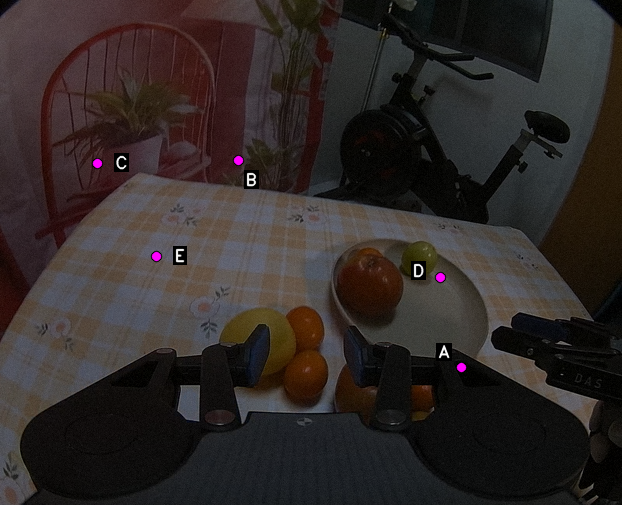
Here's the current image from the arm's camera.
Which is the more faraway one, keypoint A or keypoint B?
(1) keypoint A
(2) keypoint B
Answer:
(2) keypoint B
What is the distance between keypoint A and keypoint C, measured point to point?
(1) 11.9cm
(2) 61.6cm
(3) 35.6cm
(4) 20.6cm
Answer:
(2) 61.6cm
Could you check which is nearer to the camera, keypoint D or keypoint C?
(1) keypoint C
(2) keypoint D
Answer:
(2) keypoint D
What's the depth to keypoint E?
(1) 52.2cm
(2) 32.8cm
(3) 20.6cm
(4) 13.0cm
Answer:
(2) 32.8cm
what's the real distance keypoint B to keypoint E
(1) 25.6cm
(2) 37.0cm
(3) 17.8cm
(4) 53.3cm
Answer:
(4) 53.3cm
